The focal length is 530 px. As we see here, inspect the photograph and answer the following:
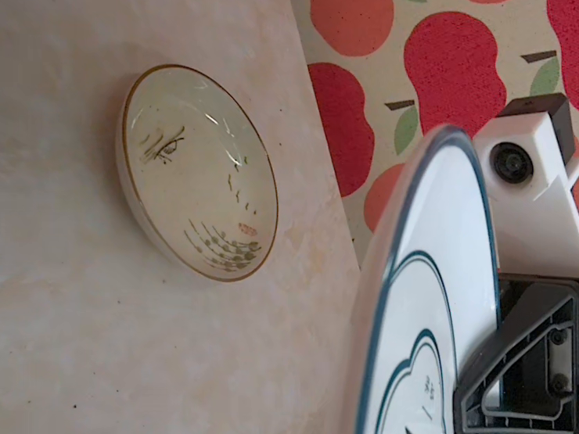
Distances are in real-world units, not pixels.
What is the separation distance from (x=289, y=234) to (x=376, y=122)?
249mm

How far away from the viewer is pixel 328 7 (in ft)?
2.616

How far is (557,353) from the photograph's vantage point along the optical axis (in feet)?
0.691

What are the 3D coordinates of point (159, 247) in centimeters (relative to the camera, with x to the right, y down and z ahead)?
(-9.4, 2.5, 45.2)

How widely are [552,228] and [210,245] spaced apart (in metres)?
0.342

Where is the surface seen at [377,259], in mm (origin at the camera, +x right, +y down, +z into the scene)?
(14, 6, 84)

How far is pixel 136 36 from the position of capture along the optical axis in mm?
517

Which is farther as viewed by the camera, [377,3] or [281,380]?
[377,3]

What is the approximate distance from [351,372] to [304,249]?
0.579m

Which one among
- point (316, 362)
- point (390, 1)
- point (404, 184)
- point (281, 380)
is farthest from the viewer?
point (390, 1)

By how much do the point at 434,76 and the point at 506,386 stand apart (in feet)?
1.891

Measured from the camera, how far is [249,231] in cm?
54.8

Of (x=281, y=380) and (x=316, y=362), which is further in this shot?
(x=316, y=362)

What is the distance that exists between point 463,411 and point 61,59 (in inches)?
15.31

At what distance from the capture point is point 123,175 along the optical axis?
0.436 metres

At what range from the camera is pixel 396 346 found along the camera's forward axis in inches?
4.63

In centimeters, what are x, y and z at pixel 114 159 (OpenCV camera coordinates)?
(-12.6, -3.9, 46.5)

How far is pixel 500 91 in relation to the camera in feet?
2.228

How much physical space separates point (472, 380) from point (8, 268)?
0.306 meters

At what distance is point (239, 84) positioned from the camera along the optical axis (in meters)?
0.622

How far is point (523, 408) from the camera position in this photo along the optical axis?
0.683 feet

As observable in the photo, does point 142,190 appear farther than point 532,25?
No

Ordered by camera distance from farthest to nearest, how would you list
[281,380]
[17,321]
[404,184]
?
[281,380], [17,321], [404,184]
